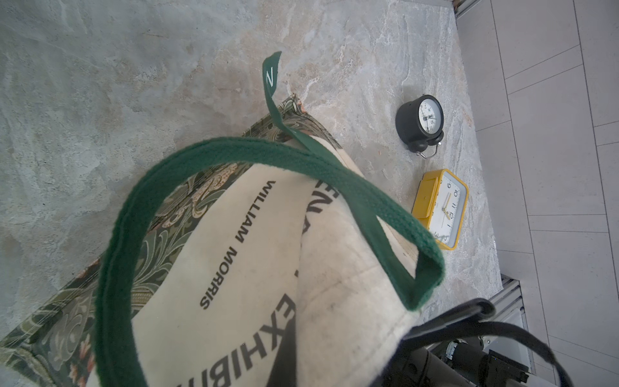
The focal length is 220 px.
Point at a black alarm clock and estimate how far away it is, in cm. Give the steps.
Pixel: (420, 120)
Edges: (400, 137), (443, 119)
Apparent span = √((443 − 400)² + (137 − 119)²) = 47 px
Actual span ≈ 9.2 cm
Depth = focal length × actual span ÷ apparent span = 220 × 9.2 ÷ 47 = 43.1 cm
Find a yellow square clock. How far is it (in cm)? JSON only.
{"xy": [441, 198], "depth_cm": 46.5}
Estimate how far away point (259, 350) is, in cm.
8.3
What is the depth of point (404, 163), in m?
0.463
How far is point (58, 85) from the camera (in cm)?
24.6
